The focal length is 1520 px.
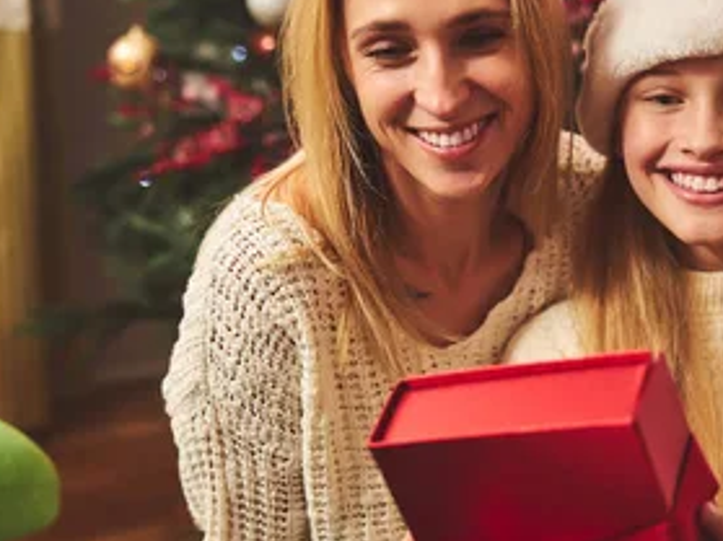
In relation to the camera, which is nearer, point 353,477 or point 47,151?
point 353,477

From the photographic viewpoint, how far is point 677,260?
127cm

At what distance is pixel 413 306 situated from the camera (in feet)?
4.31

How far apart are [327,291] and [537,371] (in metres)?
0.54

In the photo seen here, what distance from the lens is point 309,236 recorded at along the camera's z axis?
4.18 feet

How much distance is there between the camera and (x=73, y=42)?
3.84m

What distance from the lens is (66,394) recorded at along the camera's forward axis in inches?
150

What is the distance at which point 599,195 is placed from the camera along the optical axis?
1.32 m

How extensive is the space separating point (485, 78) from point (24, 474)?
107 cm

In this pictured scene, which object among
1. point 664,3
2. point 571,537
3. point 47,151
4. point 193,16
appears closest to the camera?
point 571,537

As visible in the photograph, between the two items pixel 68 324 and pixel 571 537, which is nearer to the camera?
pixel 571 537

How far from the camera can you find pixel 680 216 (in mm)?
1167

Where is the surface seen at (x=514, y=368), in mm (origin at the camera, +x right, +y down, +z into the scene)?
(75, 49, 746)

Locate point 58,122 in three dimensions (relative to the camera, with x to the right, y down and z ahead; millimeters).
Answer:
(-707, -345, 3644)

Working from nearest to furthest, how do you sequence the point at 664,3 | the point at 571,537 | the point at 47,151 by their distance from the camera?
the point at 571,537 → the point at 664,3 → the point at 47,151

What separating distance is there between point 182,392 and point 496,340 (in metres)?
0.27

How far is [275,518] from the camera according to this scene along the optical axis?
4.31ft

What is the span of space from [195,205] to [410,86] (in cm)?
133

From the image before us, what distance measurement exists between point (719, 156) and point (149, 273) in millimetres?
1522

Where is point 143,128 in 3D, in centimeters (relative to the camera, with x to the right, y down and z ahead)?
(-40, -27, 289)

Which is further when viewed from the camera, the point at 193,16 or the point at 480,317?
the point at 193,16

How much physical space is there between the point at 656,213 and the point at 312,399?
1.06ft

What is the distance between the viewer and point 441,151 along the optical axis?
1.23m
